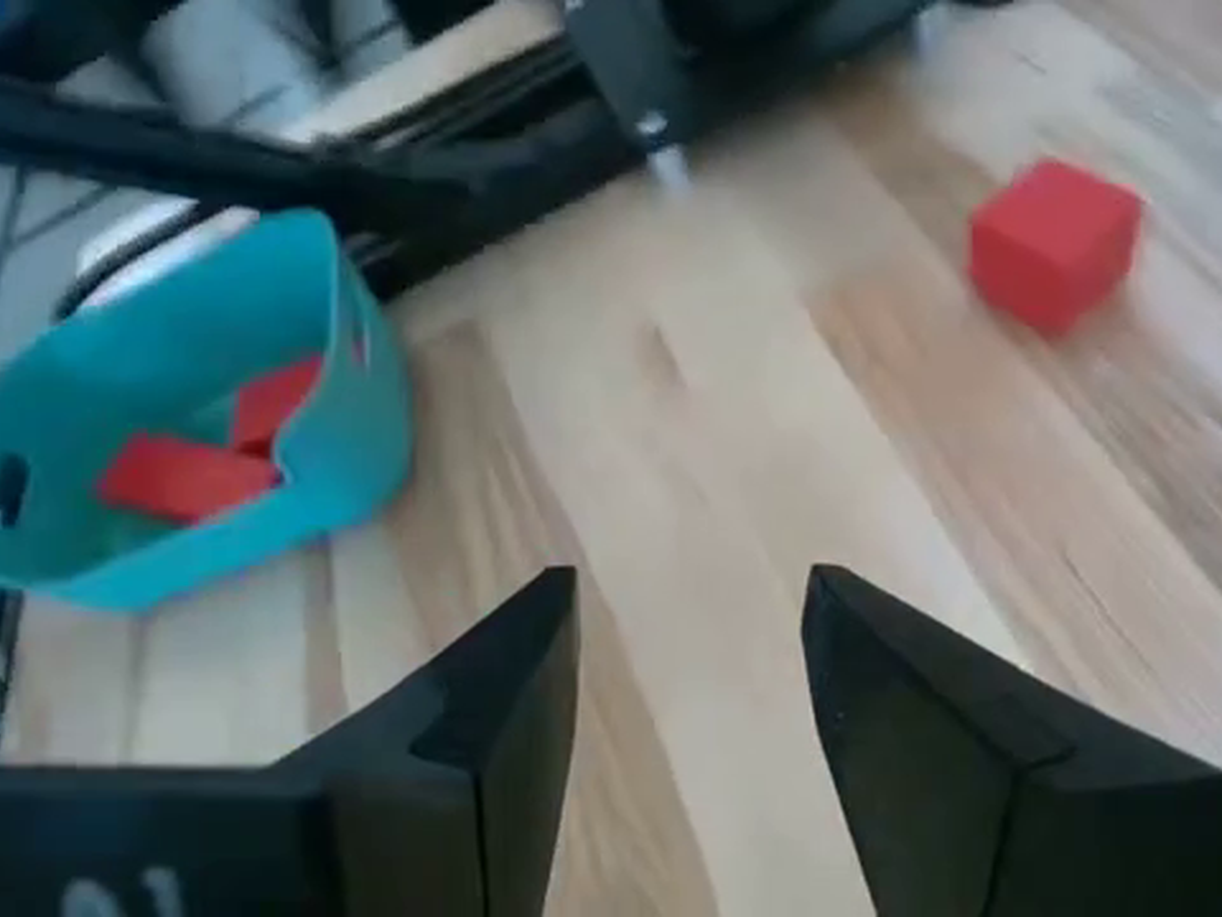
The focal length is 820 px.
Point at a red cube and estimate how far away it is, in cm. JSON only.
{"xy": [1055, 243], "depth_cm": 20.3}
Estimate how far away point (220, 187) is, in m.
0.31
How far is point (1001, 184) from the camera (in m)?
0.25
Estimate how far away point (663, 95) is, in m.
0.30
